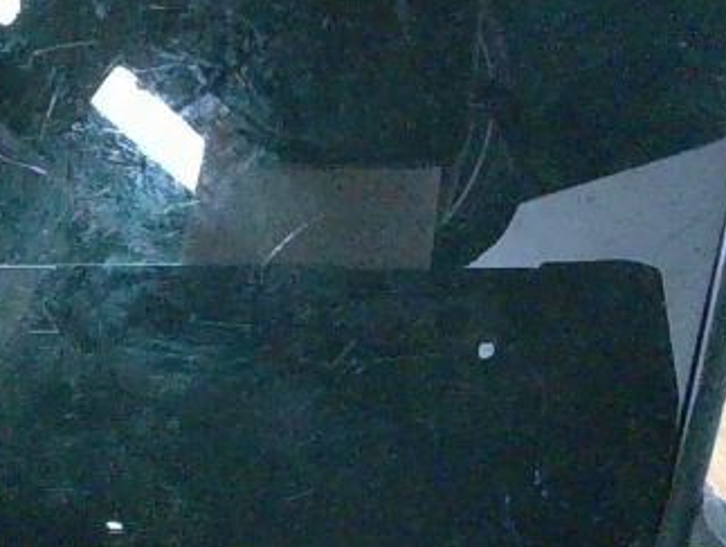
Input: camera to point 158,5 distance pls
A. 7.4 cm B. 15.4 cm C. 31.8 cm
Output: A
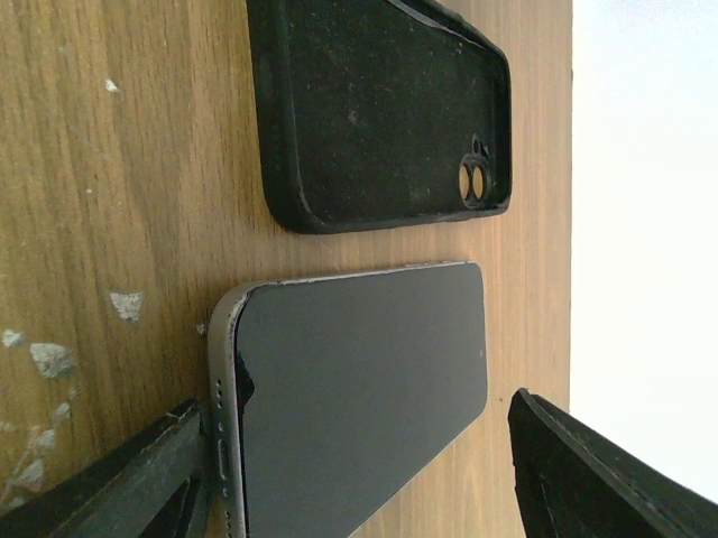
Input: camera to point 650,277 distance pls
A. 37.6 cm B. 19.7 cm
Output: A
